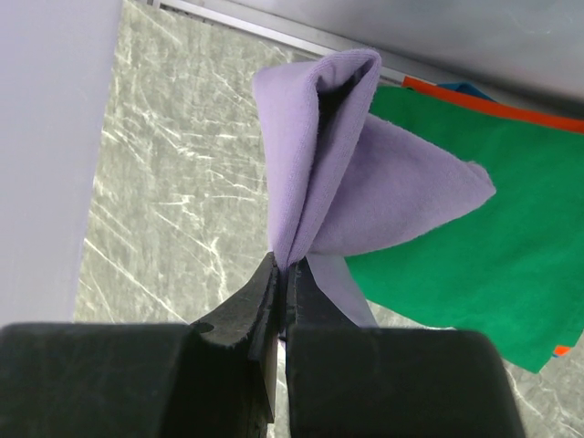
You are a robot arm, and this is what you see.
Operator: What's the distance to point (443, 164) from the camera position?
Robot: Approx. 166mm
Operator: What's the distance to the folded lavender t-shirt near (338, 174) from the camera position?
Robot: Approx. 124mm
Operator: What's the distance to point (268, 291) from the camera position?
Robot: Approx. 101mm
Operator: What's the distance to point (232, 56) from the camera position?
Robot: Approx. 400mm
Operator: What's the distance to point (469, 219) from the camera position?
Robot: Approx. 320mm
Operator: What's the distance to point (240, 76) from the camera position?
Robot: Approx. 402mm
